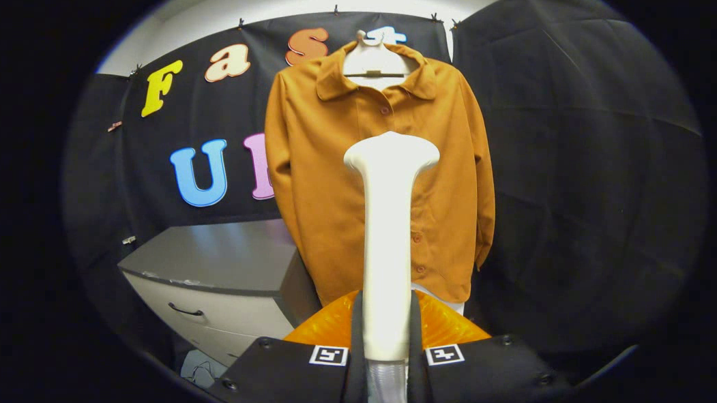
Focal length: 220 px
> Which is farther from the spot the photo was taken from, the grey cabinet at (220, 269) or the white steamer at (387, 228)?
the grey cabinet
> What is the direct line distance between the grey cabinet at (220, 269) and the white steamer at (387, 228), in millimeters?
~355 mm
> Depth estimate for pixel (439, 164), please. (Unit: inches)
~15.9 in
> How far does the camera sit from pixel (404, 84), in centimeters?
~34.7 cm
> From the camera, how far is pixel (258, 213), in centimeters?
~93.0 cm
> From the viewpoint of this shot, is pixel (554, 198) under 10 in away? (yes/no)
no
